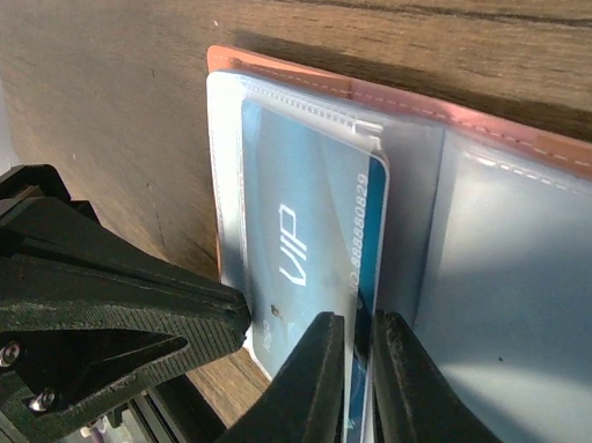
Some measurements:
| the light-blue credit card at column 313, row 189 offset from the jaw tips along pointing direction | 2.0 cm. |
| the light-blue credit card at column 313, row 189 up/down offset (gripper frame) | Up: 2.6 cm. |
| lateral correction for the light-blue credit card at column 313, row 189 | Left. |
